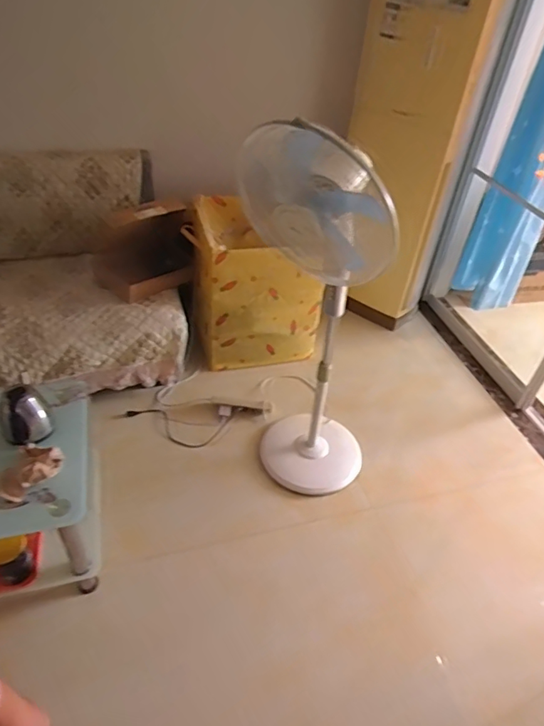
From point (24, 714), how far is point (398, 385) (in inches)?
76.12

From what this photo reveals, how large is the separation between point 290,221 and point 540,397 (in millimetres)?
1580

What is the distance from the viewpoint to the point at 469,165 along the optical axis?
2.31 m

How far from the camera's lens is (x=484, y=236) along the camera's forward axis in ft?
7.38

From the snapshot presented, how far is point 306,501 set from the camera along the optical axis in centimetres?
175.2

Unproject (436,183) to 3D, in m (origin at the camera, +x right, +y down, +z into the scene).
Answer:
(0.679, -0.741, 2.070)

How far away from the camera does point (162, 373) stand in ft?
6.54

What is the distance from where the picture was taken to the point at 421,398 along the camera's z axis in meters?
2.23

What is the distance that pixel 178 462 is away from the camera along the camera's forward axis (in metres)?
1.80

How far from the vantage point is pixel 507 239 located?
2192 mm

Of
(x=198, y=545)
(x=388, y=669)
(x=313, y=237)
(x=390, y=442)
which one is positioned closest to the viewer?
(x=313, y=237)

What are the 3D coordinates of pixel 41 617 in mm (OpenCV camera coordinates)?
(-637, 702, 1372)

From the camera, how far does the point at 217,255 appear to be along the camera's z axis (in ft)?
6.05

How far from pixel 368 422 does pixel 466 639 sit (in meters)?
0.88

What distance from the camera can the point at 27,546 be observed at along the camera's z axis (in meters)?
1.33

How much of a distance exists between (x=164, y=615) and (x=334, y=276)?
1.04m

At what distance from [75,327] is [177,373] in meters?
0.43

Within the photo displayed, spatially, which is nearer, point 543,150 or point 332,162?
point 332,162

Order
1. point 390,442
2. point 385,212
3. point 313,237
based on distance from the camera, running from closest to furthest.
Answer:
point 385,212
point 313,237
point 390,442

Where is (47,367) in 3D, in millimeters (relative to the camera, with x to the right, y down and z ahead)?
(-807, 17, 1800)

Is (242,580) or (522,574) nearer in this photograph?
(242,580)

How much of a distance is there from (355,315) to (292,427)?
2.816 feet
